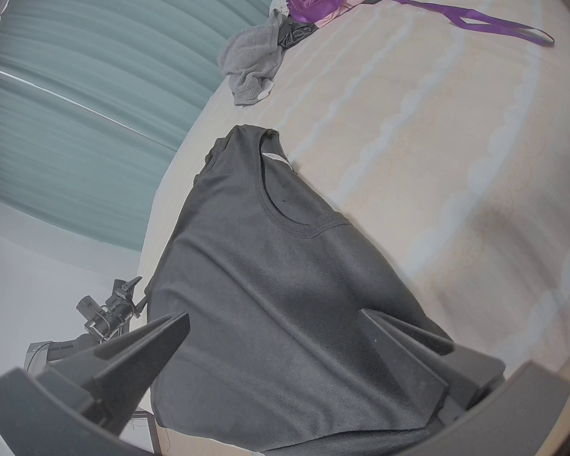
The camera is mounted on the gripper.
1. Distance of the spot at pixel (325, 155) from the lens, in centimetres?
16.7 centimetres
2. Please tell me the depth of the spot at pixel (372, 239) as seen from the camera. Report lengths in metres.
0.118 metres
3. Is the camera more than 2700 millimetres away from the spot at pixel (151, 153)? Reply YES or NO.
NO
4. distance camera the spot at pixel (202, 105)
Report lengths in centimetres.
123.1 centimetres
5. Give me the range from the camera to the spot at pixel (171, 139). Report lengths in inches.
52.5 inches
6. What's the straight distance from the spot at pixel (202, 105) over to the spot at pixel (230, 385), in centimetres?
169.7 centimetres
